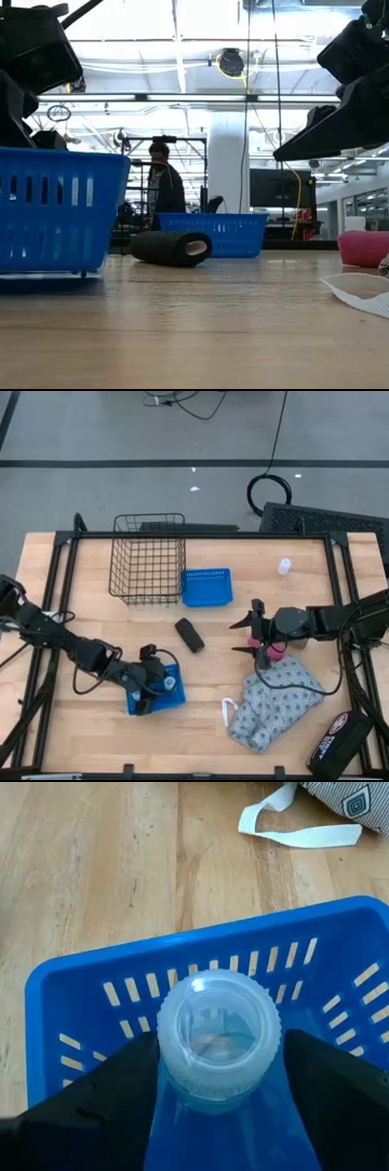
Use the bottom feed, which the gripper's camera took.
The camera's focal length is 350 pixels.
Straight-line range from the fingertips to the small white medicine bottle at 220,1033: 1.2 cm.
